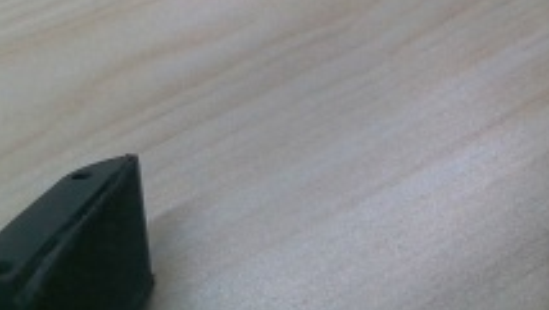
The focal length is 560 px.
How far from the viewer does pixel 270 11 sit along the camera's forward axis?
13.7 centimetres

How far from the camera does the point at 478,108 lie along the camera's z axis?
12.0cm

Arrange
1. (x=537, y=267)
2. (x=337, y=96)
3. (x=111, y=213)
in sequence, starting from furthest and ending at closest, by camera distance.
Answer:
(x=337, y=96) → (x=537, y=267) → (x=111, y=213)

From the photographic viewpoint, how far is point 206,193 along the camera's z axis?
0.114m

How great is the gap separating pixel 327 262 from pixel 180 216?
30mm

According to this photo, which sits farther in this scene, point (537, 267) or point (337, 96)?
point (337, 96)

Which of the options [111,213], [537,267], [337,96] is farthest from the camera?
[337,96]

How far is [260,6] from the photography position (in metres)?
0.138

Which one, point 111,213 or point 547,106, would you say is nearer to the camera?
point 111,213

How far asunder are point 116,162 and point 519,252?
7.5cm

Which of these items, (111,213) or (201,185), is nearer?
(111,213)

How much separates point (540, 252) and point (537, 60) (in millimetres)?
47

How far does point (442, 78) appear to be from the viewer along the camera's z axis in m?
0.124

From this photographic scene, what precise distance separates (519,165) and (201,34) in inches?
3.08

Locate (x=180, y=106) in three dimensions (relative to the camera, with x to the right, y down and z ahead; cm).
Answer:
(-2.0, -1.1, 12.5)

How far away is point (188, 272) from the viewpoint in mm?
107

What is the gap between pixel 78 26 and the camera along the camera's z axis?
13.8 cm

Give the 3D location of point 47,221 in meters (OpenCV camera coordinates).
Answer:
(-0.028, 0.008, 0.071)

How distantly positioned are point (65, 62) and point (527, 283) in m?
0.111

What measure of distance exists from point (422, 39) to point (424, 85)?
0.53 inches

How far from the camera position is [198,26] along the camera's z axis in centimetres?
13.6

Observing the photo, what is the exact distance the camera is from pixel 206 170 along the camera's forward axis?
0.384ft

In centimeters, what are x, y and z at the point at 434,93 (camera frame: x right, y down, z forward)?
(3.6, -1.4, 12.3)
